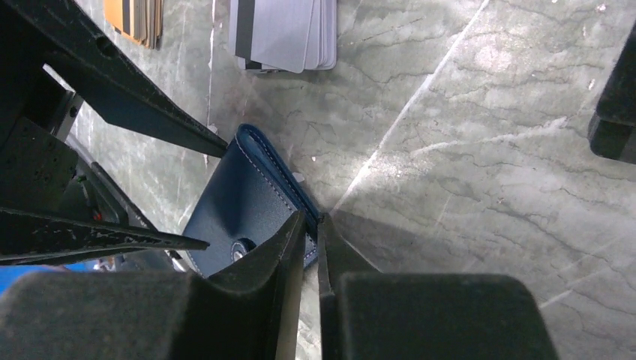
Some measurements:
If the fingertips moved straight toward the card holder at column 253, row 196 and could travel 6.9 centimetres, would they reach it?
Yes.
Judging by the photo, is the white-grey card at column 281, row 15 left of the gripper fingertips or right of them?
Left.
quick one: in the image, would the card holder at column 253, row 196 go down or up to get to the white-grey card at column 281, row 15?
Up.
